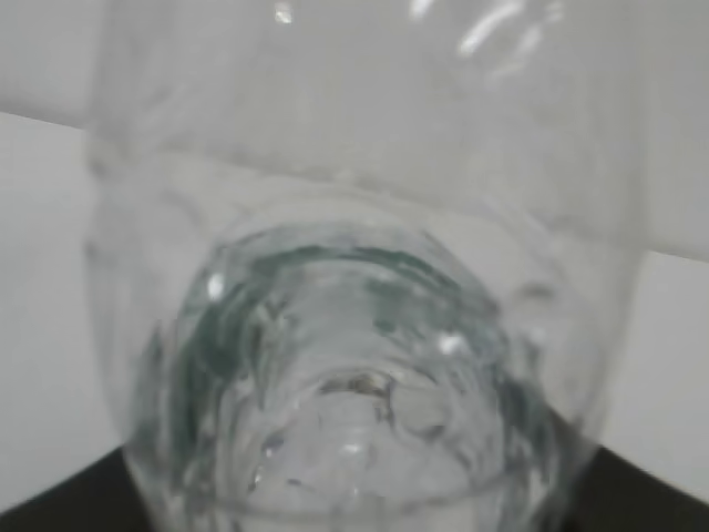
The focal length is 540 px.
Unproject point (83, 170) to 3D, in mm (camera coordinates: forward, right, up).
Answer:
(470, -234, 65)

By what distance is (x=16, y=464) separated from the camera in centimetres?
24.4

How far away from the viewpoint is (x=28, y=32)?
50.5cm

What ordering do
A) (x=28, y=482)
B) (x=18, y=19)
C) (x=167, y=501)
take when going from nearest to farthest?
1. (x=167, y=501)
2. (x=28, y=482)
3. (x=18, y=19)

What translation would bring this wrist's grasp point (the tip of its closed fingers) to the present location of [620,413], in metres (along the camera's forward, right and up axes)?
(0.184, 0.148, -0.068)

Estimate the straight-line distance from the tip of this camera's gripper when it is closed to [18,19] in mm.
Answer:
539

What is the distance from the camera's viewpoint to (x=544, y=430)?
80 millimetres

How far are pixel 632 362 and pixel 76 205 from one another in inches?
16.10

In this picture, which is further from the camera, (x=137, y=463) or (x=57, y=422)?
(x=57, y=422)

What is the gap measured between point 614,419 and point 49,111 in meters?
0.566

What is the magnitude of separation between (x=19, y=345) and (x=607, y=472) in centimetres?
31.9

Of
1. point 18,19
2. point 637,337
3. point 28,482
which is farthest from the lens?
point 18,19

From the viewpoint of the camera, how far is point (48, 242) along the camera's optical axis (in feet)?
1.249

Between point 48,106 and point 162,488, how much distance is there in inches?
23.03

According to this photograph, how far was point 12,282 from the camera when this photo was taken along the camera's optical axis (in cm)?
34.4

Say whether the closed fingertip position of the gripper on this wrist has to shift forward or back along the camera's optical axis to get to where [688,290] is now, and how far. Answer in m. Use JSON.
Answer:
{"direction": "forward", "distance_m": 0.291}

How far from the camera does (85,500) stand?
0.064m

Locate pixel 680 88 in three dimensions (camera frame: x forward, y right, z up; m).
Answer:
(0.392, 0.231, 0.113)

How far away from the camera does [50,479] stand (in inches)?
9.46

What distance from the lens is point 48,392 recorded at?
0.911 ft

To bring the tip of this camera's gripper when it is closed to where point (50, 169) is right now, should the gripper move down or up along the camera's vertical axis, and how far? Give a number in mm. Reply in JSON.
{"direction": "up", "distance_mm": 91}

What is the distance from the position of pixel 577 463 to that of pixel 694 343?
34.8cm

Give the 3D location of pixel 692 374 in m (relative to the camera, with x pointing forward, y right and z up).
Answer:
(0.337, 0.207, -0.079)

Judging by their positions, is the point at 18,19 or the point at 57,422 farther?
the point at 18,19

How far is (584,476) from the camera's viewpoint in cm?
7.0

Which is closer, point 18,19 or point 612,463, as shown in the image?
point 612,463

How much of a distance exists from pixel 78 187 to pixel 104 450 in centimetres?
26.1
